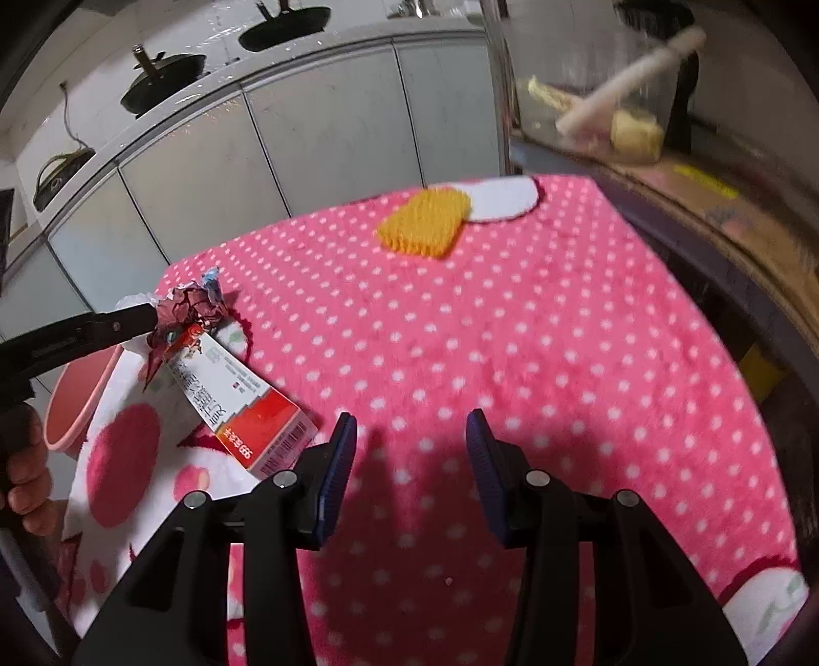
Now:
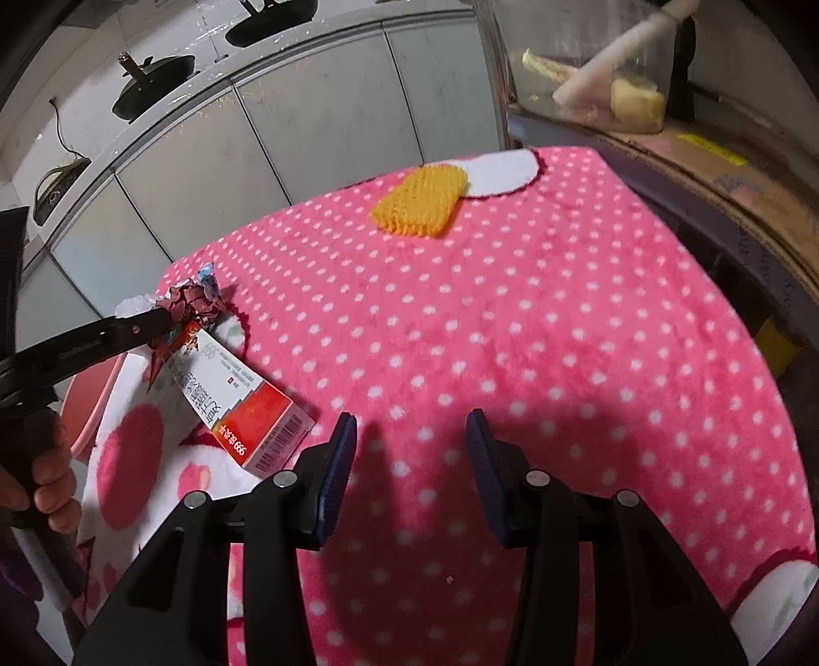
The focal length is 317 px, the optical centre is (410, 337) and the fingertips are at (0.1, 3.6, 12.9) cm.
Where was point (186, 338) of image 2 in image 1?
[188, 340]
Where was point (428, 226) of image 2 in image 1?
[431, 247]
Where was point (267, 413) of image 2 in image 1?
[274, 418]
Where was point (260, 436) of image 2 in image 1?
[265, 440]
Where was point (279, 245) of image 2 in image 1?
[282, 255]
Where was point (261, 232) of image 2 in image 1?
[265, 241]
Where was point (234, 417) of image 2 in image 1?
[239, 421]
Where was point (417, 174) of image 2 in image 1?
[422, 195]
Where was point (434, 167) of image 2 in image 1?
[438, 189]
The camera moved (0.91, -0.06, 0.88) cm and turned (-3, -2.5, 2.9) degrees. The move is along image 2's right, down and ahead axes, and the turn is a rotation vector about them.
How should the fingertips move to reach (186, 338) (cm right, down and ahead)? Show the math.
In image 1: (188, 340)
Lens distortion: too large to triangulate
Depth by eye ~ 18.2 cm
Right of the camera ~ -15.8 cm
Down from the camera ~ 0.0 cm
Offset = (right, down, depth) - fingertips = (-15.8, 0.0, 18.2) - (0.1, 3.6, 12.9) = (-15.9, -3.6, 5.3) cm
Between the fingers? no
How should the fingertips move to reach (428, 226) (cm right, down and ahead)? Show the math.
In image 1: (431, 247)
Lens distortion: small
Corrected for the turn = (431, 247) rotated by (3, 2.5, -2.9) degrees = (440, 227)
Parallax in x = 440 - 428 = 12 px
Pixels from centre = 440 - 410 = 30 px
Depth = (focal length * move right - pixels from centre * move ahead) / parallax = (317 * 0.91 - 30 * 0.88) / 12 = (288.47 - 26.4) / 12 = 262.07 / 12 = 21.8 cm
Right of the camera ~ 1.3 cm
Down from the camera ~ -8.1 cm
Offset = (right, down, depth) - fingertips = (1.3, -8.1, 21.8) - (0.1, 3.6, 12.9) = (1.2, -11.7, 8.9) cm
Between the fingers? no
